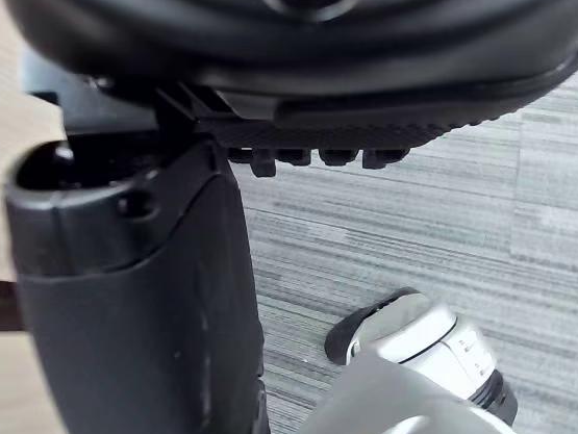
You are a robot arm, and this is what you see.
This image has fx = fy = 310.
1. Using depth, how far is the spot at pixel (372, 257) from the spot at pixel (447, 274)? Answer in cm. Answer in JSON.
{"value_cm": 12.9}
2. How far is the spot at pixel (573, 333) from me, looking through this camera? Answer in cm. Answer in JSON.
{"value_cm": 47.7}
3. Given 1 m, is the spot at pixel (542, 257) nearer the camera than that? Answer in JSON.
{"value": true}
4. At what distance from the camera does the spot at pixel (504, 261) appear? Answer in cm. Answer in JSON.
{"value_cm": 53.2}
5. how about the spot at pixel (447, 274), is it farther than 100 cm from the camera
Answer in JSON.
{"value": false}
